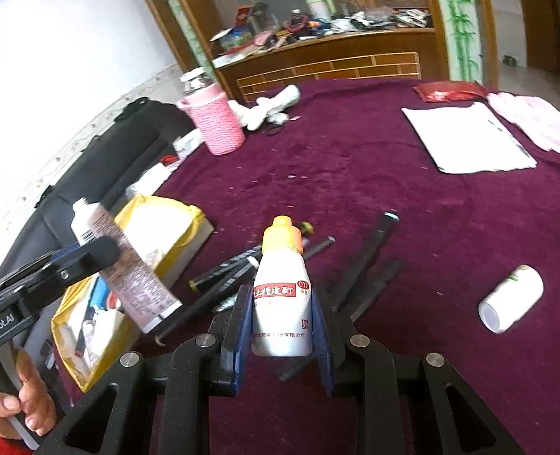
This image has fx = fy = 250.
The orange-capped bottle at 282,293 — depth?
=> Maybe 0.102 meters.
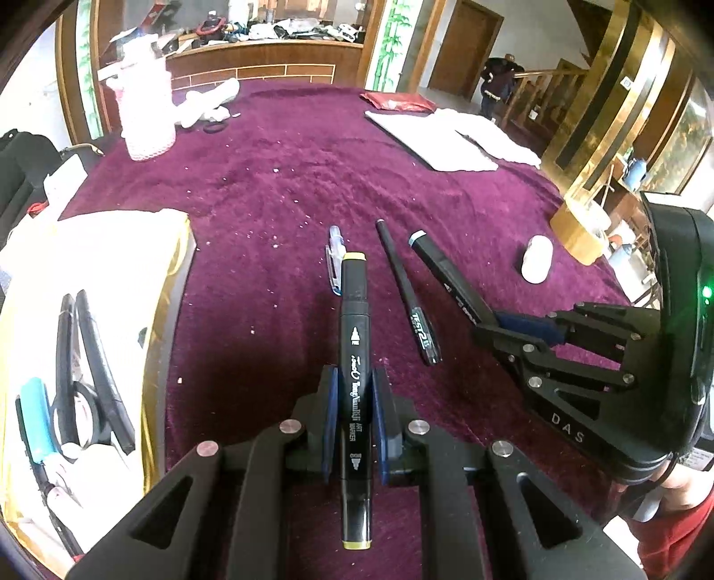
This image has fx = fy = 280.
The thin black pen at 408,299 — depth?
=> Maybe 0.210 meters.
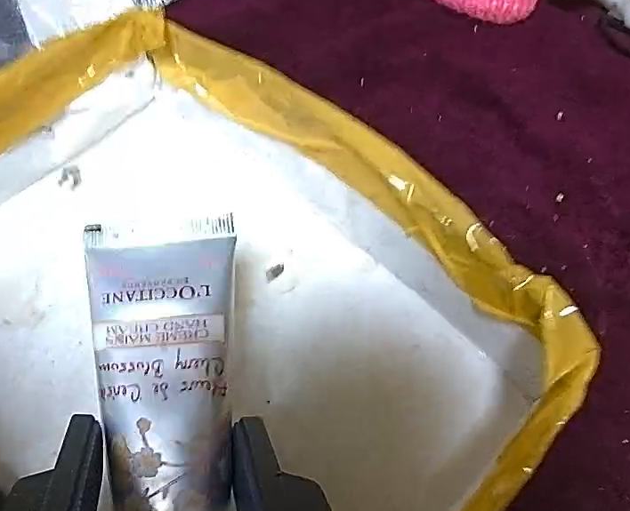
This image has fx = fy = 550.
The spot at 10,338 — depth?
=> Maybe 0.151 meters.
